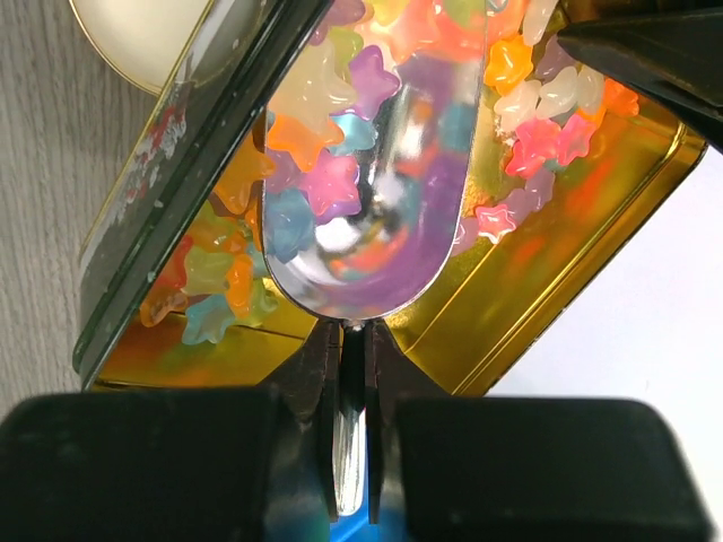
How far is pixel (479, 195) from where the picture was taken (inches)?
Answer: 7.6 in.
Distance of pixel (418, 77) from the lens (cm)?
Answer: 12.1 cm.
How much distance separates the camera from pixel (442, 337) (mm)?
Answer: 238 mm.
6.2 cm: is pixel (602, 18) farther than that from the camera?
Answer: Yes.
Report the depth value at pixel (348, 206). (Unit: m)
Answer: 0.127 m.
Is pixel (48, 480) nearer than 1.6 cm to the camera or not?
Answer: No.
